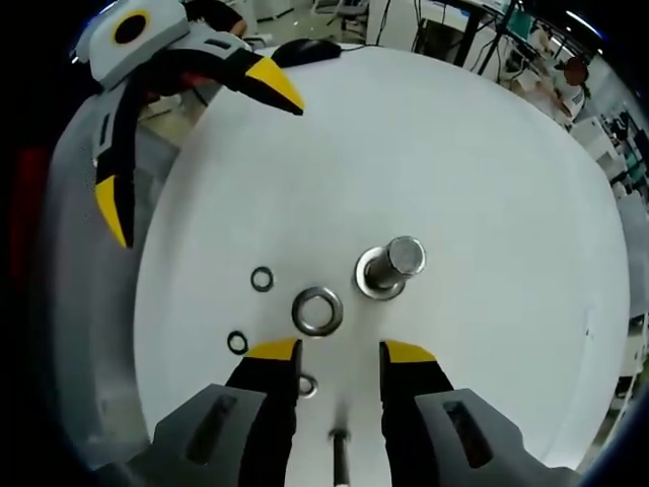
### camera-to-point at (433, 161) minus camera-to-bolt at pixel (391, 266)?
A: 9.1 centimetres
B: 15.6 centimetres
A

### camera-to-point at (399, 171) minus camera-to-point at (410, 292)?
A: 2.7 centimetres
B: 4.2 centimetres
A

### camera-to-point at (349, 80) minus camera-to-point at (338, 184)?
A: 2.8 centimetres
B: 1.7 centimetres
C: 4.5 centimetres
C

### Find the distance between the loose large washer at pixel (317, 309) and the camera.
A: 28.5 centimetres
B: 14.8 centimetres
B

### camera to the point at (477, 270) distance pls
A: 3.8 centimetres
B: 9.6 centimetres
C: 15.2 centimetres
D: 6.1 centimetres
C

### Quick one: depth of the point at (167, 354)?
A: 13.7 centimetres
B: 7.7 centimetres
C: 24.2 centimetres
A

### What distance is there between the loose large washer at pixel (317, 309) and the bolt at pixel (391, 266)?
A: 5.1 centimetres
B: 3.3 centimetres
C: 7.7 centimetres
C

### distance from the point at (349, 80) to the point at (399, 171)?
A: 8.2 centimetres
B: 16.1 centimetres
B

